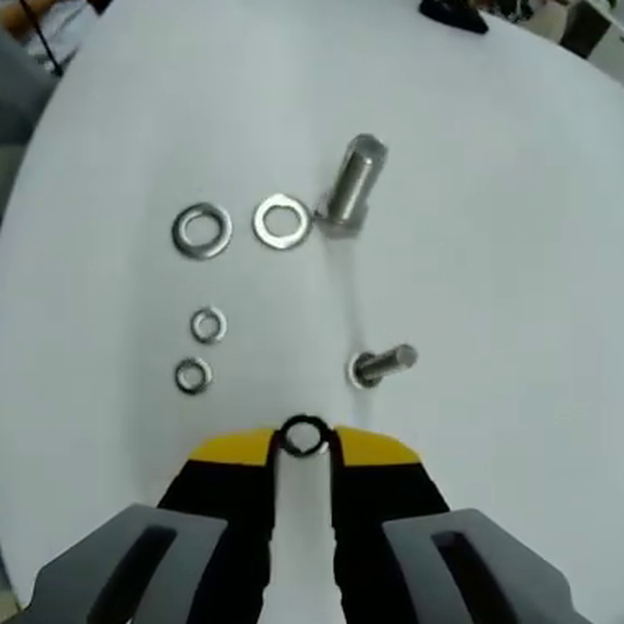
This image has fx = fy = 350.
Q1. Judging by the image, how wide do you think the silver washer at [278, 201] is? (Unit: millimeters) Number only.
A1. 33

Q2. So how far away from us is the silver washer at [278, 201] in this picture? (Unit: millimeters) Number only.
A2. 210

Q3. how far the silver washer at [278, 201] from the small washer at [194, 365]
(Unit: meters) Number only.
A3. 0.109

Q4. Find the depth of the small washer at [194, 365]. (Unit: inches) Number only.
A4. 6.7

